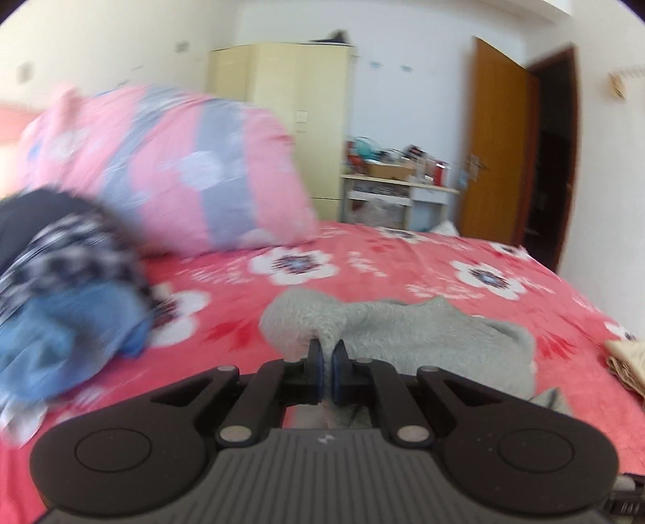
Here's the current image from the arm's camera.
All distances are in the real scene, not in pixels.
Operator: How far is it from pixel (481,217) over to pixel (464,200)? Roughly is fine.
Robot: 0.2 m
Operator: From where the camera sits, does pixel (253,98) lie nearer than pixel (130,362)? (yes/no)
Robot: no
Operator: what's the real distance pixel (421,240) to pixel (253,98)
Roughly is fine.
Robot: 1.6 m
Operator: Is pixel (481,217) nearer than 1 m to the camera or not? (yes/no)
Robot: no
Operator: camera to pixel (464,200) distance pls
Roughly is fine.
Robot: 2.1 m
